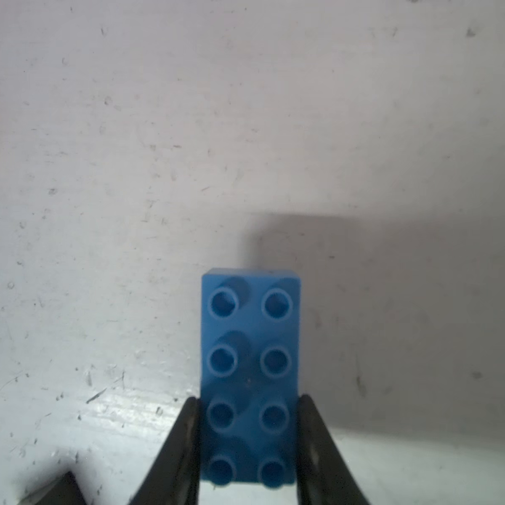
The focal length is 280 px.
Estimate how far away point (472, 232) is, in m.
0.120
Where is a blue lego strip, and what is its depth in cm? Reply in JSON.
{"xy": [249, 300], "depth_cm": 8.8}
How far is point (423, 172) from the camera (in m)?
0.124
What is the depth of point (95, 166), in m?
0.138
